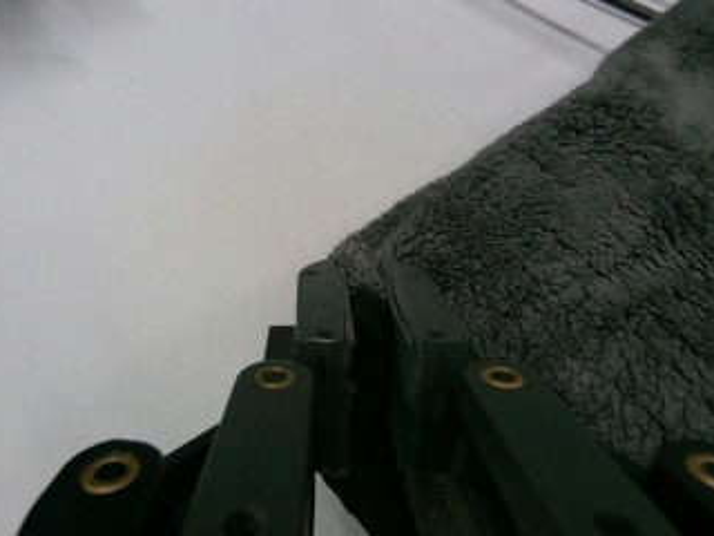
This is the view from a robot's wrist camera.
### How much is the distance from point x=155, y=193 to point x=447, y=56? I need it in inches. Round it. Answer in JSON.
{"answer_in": 5}

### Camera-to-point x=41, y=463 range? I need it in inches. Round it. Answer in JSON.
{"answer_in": 5}

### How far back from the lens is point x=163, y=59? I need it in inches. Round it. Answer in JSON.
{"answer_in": 9}

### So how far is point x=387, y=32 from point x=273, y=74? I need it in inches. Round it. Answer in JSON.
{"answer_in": 2}

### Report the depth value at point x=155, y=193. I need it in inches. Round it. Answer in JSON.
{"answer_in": 7}

